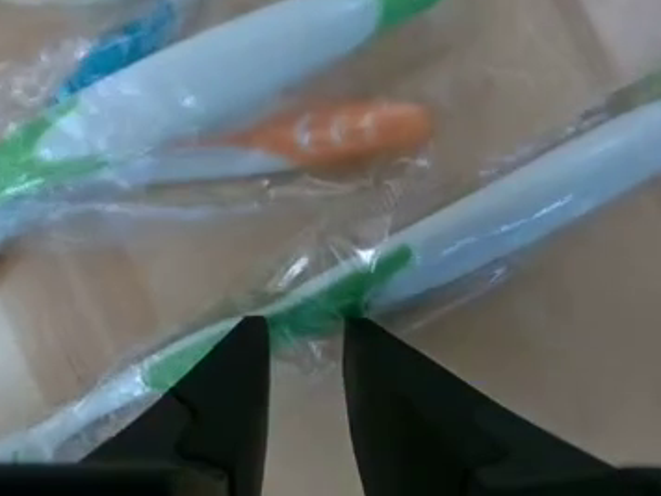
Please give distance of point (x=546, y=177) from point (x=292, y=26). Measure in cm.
4.7cm
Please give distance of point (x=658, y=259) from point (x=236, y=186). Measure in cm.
7.3cm
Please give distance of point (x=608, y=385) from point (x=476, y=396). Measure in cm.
4.3cm
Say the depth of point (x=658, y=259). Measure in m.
0.104m
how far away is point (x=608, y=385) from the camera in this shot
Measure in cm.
10.9cm
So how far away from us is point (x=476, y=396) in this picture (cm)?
7.7cm
